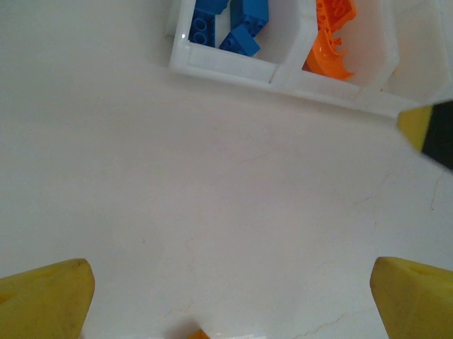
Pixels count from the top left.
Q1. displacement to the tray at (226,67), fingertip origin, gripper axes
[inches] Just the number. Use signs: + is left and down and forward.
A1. +0, -2, +8

